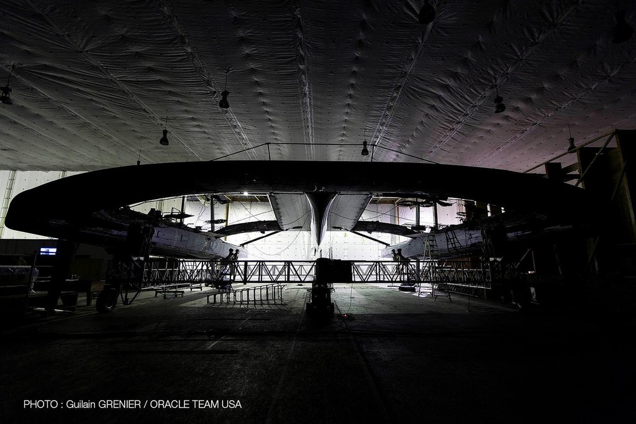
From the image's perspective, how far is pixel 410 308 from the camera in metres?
9.49

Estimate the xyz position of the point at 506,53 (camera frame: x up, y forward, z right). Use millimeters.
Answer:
(3589, 5484, 4280)

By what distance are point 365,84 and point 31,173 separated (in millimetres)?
24692

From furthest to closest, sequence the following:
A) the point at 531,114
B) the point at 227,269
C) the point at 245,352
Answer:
the point at 227,269 > the point at 531,114 > the point at 245,352

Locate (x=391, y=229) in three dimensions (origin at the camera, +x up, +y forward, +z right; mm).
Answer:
(-1113, 15742, 4796)

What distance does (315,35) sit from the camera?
16.5 feet

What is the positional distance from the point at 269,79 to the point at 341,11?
2.45 meters

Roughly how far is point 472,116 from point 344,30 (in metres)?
5.29

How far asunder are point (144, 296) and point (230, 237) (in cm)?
1308

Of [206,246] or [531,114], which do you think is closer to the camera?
[531,114]

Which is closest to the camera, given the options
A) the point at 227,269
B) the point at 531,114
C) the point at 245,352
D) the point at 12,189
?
the point at 245,352

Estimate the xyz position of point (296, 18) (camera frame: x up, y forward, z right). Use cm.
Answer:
(375, 469, -42)

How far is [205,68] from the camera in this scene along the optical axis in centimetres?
592

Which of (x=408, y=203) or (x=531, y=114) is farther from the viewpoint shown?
(x=408, y=203)

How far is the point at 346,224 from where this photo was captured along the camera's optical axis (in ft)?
49.9

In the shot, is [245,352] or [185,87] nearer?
[245,352]

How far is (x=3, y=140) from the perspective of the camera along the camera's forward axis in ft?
31.6

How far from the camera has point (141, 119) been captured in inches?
315

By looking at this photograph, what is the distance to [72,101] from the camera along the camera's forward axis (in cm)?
710

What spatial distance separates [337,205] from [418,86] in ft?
23.1

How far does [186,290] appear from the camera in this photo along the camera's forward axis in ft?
59.3

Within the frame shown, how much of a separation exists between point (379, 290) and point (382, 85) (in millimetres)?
14976

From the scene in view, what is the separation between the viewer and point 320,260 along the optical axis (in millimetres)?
8062
